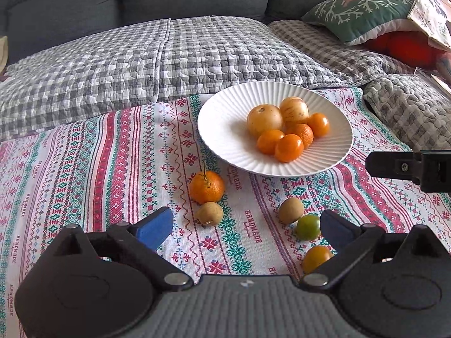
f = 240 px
Operator: Should a rope on the green cushion seen at (358,15) be pulled rightwards to centre it in the frame?
[A] no [B] yes
Robot: A
Operator: If the left arm grips the green cushion seen at (358,15) across its width and the right arm grips the orange fruit seen at (289,147) the same way, which arm's gripper is open wider, right arm or left arm?
[A] left arm [B] right arm
Robot: A
